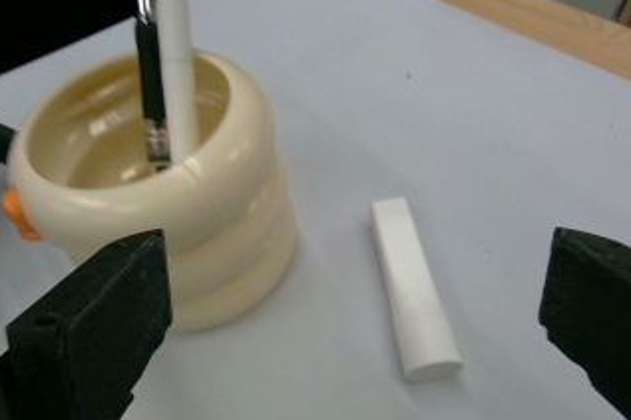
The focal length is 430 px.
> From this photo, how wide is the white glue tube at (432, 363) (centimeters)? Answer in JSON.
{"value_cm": 2.0}
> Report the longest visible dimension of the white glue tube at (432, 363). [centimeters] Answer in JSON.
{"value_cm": 8.9}
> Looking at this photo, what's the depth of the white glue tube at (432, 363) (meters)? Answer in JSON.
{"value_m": 0.170}
